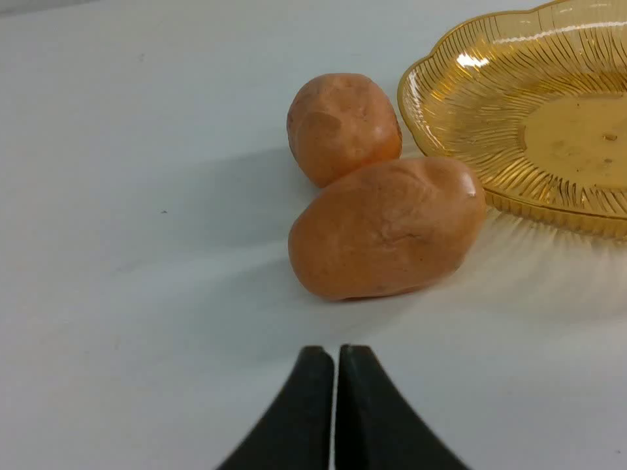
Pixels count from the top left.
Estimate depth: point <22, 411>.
The depth is 0.270 metres.
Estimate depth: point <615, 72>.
The depth is 0.399 metres.
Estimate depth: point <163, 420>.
The depth is 0.255 metres.
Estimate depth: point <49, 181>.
The depth is 0.417 metres.
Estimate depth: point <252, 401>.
The depth is 0.255 metres.
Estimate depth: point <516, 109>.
The depth is 0.389 metres.
